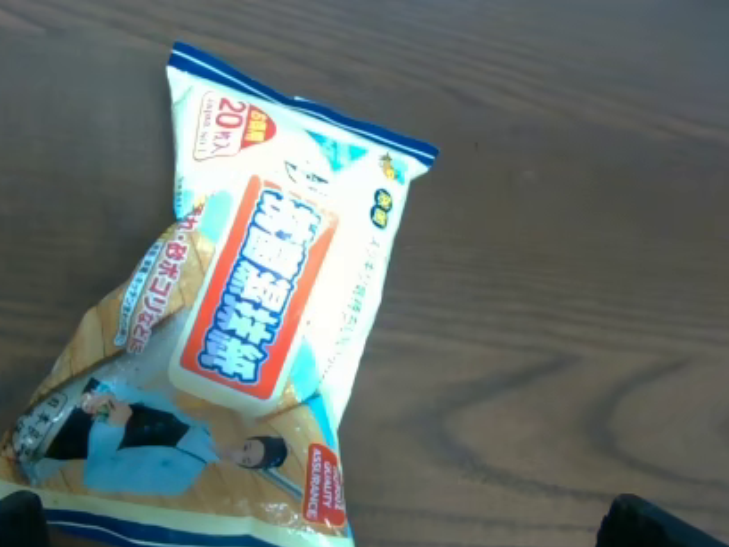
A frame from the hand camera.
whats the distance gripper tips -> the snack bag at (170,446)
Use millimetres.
approx 121 mm
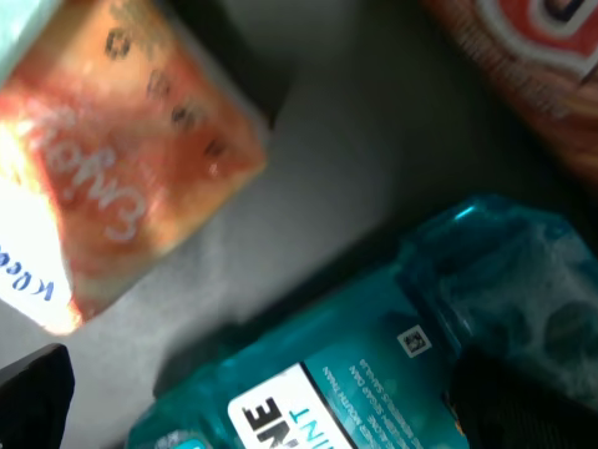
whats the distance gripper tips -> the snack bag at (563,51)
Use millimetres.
approx 92 mm
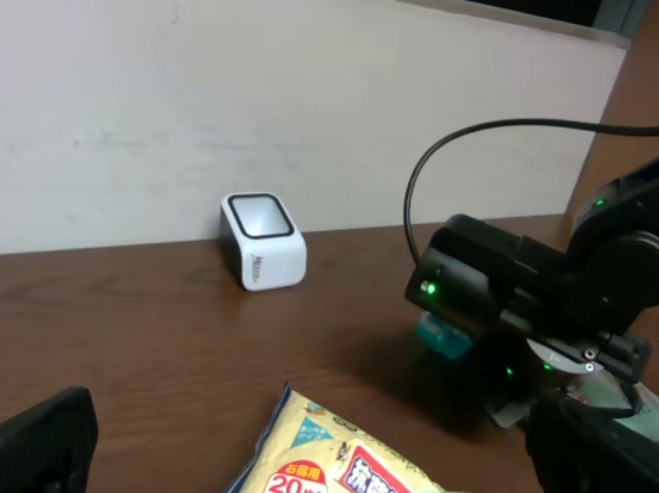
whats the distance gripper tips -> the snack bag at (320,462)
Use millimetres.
approx 223 mm
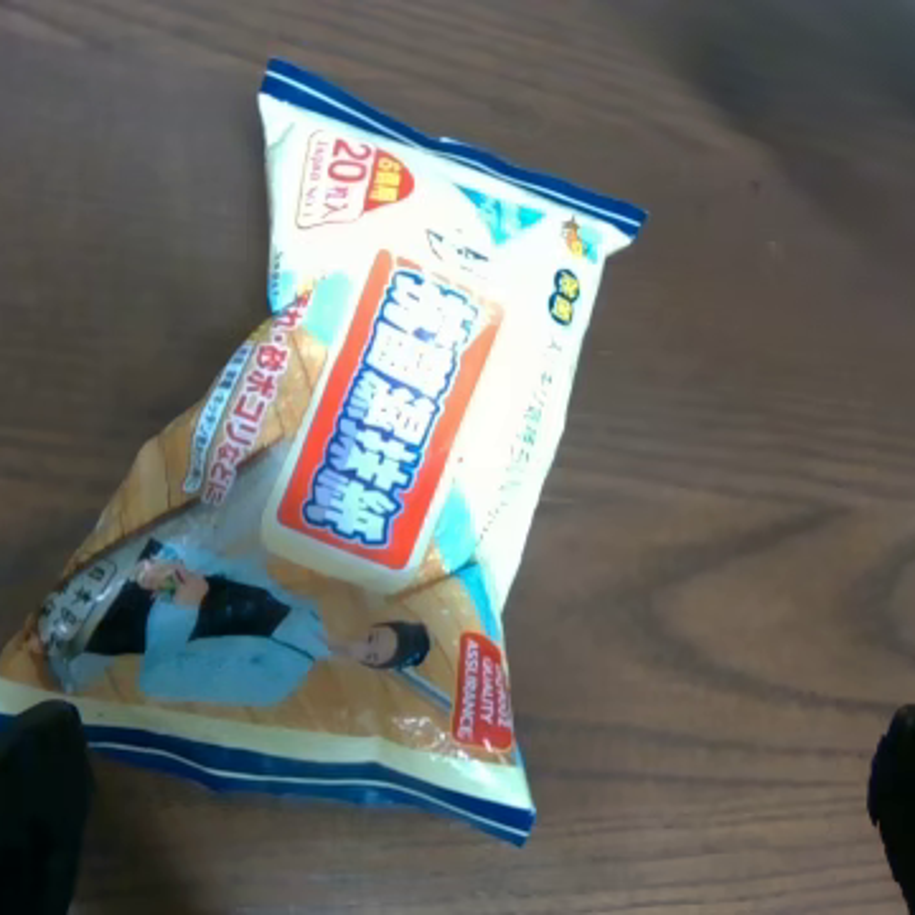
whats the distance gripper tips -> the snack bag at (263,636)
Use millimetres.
approx 121 mm
